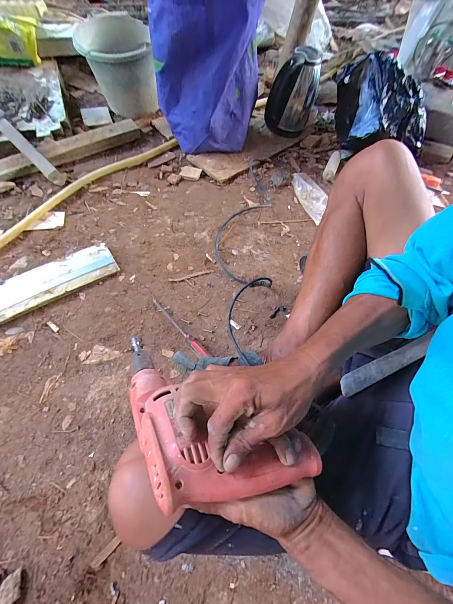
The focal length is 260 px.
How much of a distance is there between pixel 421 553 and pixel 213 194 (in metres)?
0.855

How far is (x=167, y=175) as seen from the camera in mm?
861

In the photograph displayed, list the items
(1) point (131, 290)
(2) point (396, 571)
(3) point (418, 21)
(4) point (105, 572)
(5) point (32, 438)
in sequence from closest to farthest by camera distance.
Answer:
1. (2) point (396, 571)
2. (4) point (105, 572)
3. (5) point (32, 438)
4. (1) point (131, 290)
5. (3) point (418, 21)

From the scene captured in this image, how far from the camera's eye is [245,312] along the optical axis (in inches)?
23.63

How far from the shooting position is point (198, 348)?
1.754 ft

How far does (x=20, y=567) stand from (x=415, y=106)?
1447 millimetres

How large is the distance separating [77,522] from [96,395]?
199mm

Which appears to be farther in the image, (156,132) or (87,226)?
(156,132)

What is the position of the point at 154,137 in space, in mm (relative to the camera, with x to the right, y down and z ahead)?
(-260, -589, 967)

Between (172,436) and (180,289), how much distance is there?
0.403 metres

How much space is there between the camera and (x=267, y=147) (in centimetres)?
99.1

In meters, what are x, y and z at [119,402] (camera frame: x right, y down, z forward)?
(-0.207, 0.195, 0.504)

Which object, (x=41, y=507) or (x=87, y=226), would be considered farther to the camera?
(x=87, y=226)

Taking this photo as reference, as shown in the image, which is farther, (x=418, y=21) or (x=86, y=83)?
(x=418, y=21)

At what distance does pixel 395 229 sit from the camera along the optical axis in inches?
18.23

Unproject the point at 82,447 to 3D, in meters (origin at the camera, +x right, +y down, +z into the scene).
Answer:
(-0.262, 0.266, 0.472)

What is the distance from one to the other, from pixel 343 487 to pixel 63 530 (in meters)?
0.447

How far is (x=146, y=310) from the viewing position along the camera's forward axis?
59.7 cm

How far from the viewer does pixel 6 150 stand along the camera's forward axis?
0.850 m

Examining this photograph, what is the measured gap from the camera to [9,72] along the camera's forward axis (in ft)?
3.293

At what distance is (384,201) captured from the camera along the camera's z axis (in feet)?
1.499

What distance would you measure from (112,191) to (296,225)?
21.64 inches

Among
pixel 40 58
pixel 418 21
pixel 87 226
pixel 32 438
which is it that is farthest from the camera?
pixel 418 21
